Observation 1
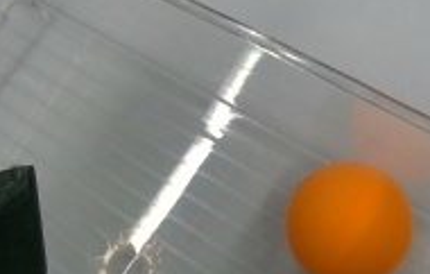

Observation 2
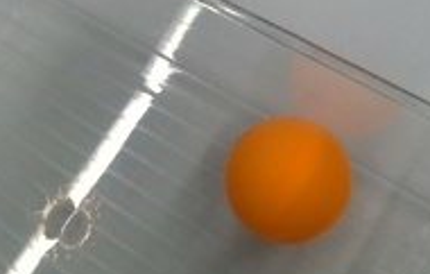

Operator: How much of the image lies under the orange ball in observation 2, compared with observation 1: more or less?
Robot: more
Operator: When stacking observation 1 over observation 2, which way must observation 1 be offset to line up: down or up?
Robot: up
